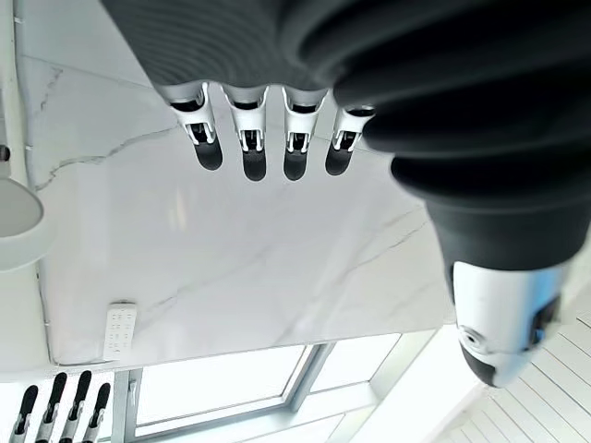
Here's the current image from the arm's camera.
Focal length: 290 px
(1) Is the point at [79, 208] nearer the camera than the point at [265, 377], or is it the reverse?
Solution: The point at [79, 208]
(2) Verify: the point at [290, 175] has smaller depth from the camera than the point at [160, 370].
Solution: Yes
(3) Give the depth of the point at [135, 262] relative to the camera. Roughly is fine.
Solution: 60 centimeters
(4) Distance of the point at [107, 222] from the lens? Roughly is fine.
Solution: 54 centimeters
